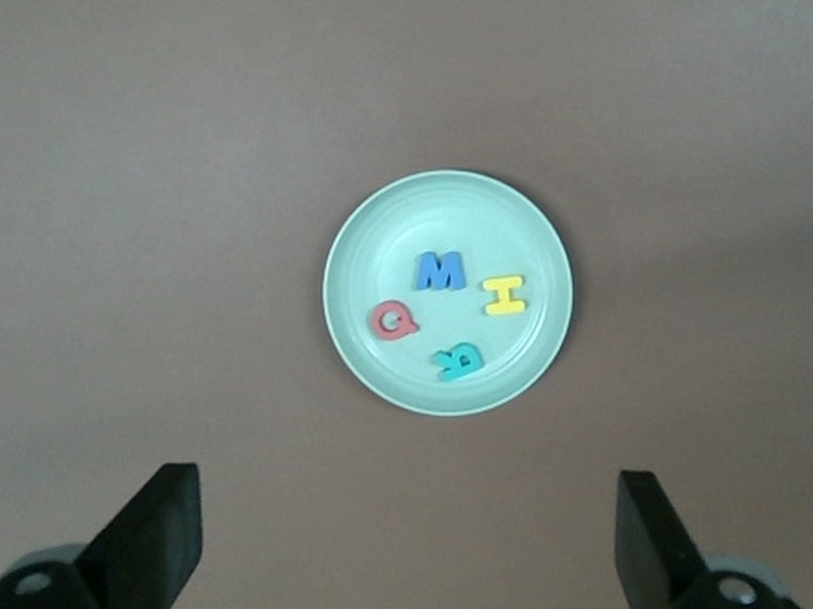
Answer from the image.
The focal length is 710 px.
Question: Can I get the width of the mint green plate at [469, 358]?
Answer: Roughly 19.9 centimetres.

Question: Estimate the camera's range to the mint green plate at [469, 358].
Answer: Estimated at 58.6 centimetres.

